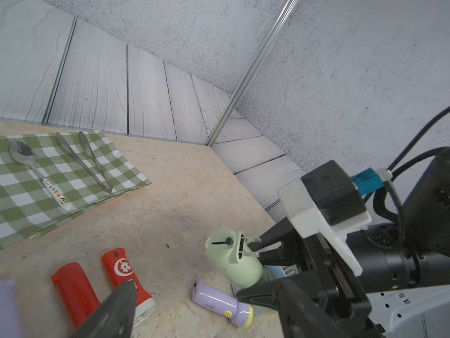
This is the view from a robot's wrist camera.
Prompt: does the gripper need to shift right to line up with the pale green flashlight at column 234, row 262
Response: yes

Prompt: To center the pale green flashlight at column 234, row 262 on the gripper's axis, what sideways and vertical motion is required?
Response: 31 mm right and 60 mm down.

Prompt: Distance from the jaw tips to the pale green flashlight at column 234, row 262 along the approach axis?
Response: Approx. 65 mm.

